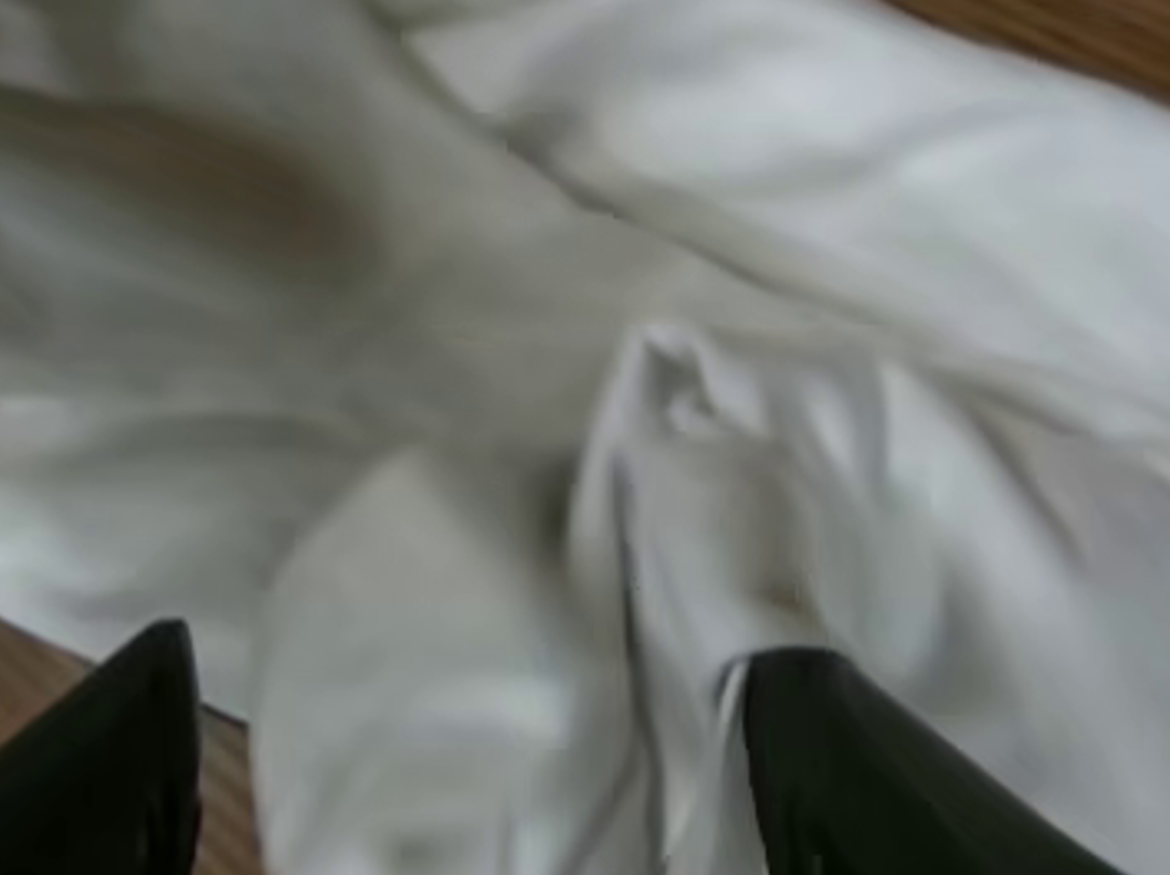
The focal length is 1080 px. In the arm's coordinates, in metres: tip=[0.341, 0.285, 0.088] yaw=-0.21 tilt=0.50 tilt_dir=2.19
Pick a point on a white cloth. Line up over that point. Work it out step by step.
White cloth: pixel (585, 336)
Going straight down, the gripper lands at: (672, 476)
Error right in the picture ≈ -0.018 m
Error up in the picture ≈ 0.018 m
Picture right, in the arm's axes = (cos(yaw), sin(yaw)) = (cos(-0.21), sin(-0.21)) = (0.978, -0.208)
Picture up, in the arm's axes = (-sin(yaw), cos(yaw)) = (0.208, 0.978)
Move = error right · picture right + error up · picture up = -0.018 · (0.978, -0.208) + 0.018 · (0.208, 0.978) = (-0.014, 0.021) m
Target = tip + move = (0.341, 0.285) + (-0.014, 0.021) = (0.327, 0.306) m
Length of the move = √((-0.014)² + 0.021²) = 0.025 m
Lined up before moving (within 0.02 m)? 0.025 ≥ 0.02, so no
